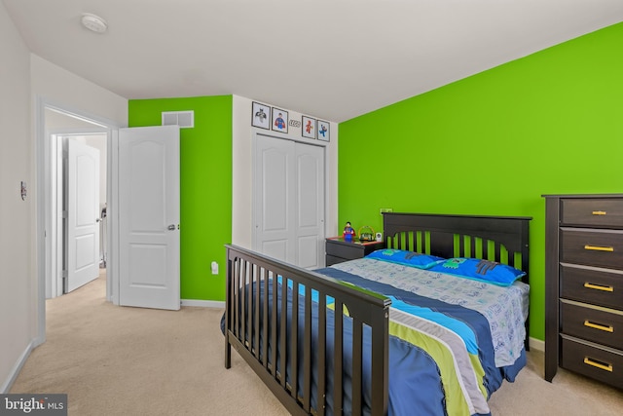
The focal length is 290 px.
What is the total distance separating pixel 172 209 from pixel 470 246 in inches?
124

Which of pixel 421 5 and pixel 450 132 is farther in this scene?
pixel 450 132

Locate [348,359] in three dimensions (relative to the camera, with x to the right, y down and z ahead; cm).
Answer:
(15, 61, 114)

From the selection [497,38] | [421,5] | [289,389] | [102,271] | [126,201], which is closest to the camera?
[289,389]

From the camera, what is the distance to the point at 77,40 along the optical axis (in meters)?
2.18

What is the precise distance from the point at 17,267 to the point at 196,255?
5.01 feet

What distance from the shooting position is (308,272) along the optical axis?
133 cm

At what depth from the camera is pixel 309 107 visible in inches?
147

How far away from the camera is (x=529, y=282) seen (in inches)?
95.0

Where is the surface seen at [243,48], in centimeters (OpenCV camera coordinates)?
(-55, -129, 231)

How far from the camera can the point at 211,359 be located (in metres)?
2.20

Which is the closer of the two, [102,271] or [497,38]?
[497,38]

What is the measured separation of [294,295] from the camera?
54.7 inches

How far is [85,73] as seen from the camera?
2740mm

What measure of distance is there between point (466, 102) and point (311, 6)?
1.84 metres

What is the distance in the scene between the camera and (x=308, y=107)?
3742 mm

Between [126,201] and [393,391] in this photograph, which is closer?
[393,391]

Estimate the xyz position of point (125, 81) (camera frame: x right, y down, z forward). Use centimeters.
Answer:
(-189, -129, 290)

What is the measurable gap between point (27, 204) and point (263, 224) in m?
2.21

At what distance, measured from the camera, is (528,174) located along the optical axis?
7.95 ft

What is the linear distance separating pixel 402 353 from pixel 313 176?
10.8 feet

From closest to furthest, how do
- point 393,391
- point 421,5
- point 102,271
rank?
point 393,391, point 421,5, point 102,271

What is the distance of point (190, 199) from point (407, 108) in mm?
2775
